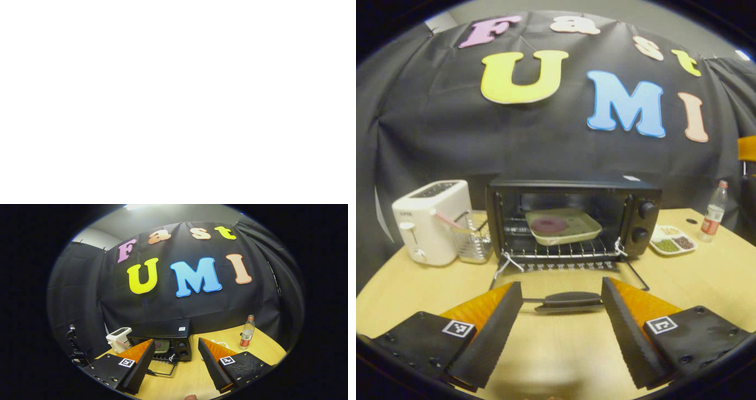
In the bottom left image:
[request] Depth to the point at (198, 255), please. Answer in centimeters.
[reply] About 54.2 cm from the camera.
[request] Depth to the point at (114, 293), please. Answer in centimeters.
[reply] About 72.9 cm from the camera.
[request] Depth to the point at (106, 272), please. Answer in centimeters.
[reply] About 72.7 cm from the camera.
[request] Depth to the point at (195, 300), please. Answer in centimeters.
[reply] About 59.5 cm from the camera.
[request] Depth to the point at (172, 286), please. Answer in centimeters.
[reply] About 61.4 cm from the camera.
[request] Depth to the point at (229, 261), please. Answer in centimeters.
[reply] About 49.3 cm from the camera.
